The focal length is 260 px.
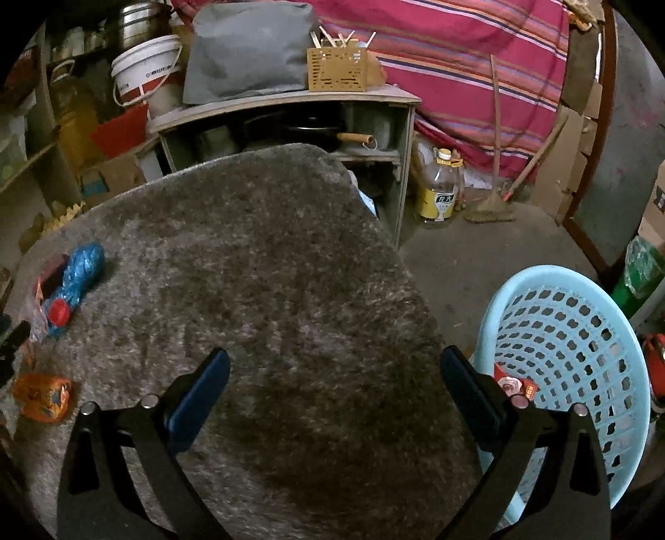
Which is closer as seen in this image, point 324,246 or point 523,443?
point 523,443

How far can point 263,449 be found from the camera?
11.1cm

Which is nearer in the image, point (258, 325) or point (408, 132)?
point (258, 325)

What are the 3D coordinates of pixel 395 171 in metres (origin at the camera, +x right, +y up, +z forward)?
(0.189, 0.312, 0.731)

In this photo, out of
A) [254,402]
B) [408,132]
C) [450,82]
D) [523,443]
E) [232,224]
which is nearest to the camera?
[523,443]

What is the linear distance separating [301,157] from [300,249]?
0.621 ft

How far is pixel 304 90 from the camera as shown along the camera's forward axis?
0.594m

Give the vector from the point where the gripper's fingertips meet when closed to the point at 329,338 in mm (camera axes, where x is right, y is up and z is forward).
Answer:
(-4, -5, 27)

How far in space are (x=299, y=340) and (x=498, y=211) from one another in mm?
1286

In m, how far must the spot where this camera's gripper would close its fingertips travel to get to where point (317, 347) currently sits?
0.028

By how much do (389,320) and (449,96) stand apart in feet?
3.706

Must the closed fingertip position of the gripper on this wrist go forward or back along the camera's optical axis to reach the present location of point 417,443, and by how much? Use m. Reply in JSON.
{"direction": "back", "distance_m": 0.022}

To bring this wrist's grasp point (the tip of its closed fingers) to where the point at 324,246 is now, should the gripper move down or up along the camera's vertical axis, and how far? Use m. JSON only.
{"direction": "up", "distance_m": 0.059}

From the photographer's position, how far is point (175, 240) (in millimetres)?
233

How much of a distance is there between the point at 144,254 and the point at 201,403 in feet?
0.744

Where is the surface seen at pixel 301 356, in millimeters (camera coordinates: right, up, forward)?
(-20, -51, 150)

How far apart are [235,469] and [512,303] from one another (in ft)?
0.831

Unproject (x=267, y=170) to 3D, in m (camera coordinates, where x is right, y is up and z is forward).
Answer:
(-0.090, 0.137, 0.316)

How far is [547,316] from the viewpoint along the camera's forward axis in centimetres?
21.2

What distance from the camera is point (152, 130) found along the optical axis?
1.753 ft

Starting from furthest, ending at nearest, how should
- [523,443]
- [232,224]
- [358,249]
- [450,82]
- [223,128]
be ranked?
[450,82] > [223,128] > [232,224] > [358,249] > [523,443]

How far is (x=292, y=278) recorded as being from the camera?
0.625ft

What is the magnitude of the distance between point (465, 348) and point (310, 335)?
69.0 cm

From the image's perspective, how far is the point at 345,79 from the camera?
529 millimetres

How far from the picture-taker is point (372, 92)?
554mm

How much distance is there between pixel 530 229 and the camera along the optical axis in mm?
1043

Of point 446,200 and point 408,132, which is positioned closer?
point 408,132
